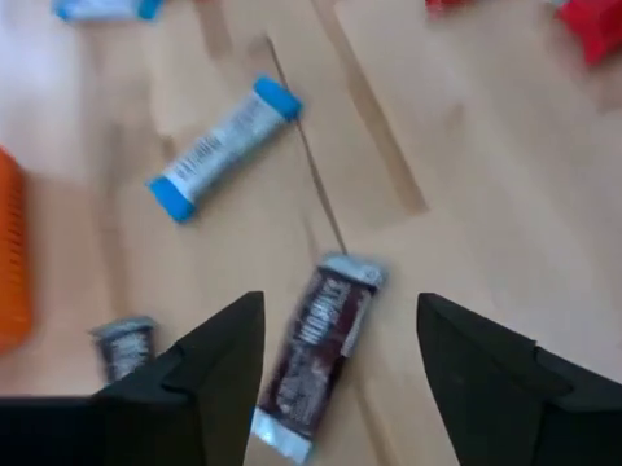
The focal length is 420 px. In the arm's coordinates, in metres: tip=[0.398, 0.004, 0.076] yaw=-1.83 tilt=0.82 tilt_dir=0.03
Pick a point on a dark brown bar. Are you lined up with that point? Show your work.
Dark brown bar: at (316, 339)
Going straight down, the gripper lands at: (385, 357)
Error right in the picture ≈ -0.027 m
Error up in the picture ≈ 0.006 m
Picture right, in the arm's axes = (cos(yaw), sin(yaw)) = (cos(-1.83), sin(-1.83)) = (-0.256, -0.967)
Picture up, in the arm's axes = (-sin(yaw), cos(yaw)) = (0.967, -0.256)
Move = error right × picture right + error up × picture up = -0.027 × (-0.256, -0.967) + 0.006 × (0.967, -0.256) = (0.013, 0.025) m
Target = tip + move = (0.398, 0.004) + (0.013, 0.025) = (0.411, 0.029) m
Length of the move = √(0.013² + 0.025²) = 0.028 m
Lined up (within 0.02 m)? 0.028 ≥ 0.02, so no
